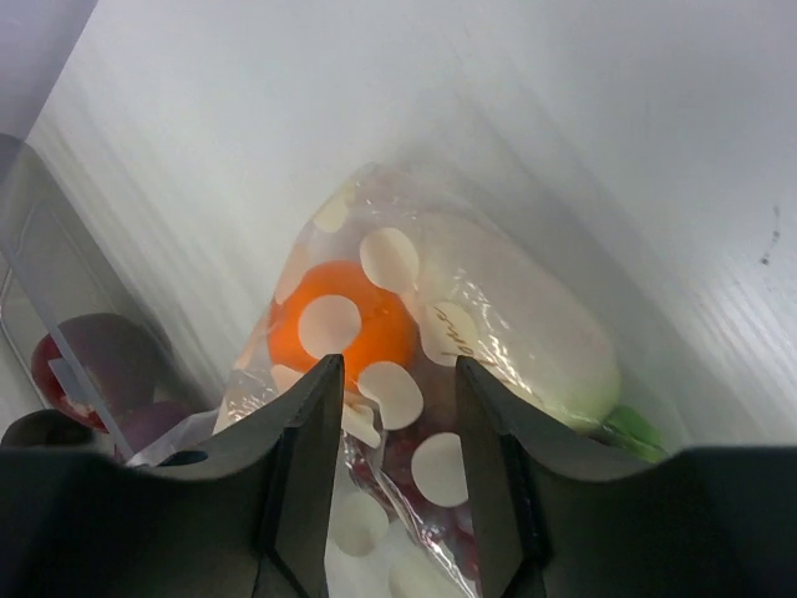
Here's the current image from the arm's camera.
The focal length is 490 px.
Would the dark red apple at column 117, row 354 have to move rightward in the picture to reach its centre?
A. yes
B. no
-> A.
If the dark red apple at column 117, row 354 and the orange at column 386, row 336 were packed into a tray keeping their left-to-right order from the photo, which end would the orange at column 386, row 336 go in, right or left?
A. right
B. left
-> A.
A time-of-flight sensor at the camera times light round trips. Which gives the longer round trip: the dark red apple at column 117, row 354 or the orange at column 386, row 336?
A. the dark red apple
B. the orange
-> A.
